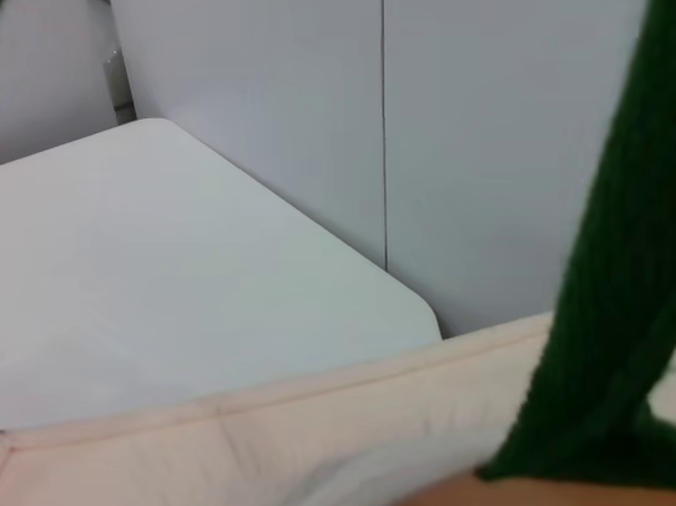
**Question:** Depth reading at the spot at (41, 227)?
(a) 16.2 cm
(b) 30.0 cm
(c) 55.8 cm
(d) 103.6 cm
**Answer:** (c) 55.8 cm

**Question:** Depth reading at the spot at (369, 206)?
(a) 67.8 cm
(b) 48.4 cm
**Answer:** (b) 48.4 cm

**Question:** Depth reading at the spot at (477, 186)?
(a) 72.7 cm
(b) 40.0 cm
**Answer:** (b) 40.0 cm

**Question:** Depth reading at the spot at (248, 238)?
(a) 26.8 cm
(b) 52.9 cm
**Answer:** (b) 52.9 cm

